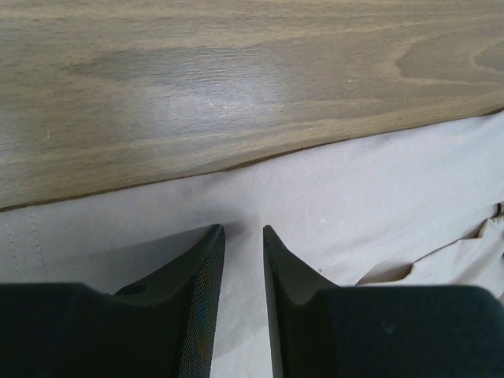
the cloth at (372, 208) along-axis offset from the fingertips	4.9 centimetres.
